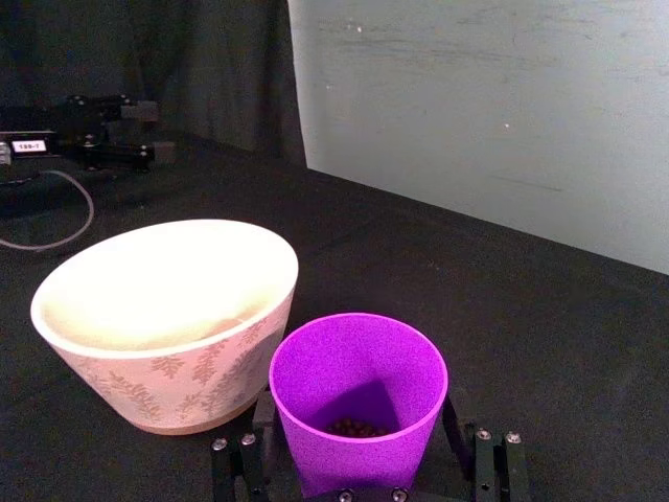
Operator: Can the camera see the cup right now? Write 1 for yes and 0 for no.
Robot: 1
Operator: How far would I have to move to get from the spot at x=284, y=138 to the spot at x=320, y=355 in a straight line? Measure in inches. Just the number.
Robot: 31.0
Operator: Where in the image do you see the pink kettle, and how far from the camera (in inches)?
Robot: not in the image
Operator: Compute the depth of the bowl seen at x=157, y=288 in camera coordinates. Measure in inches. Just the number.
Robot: 10.8
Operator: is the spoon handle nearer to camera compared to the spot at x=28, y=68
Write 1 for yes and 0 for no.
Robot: not in the image
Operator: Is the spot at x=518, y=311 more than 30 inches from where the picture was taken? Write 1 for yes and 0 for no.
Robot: 0
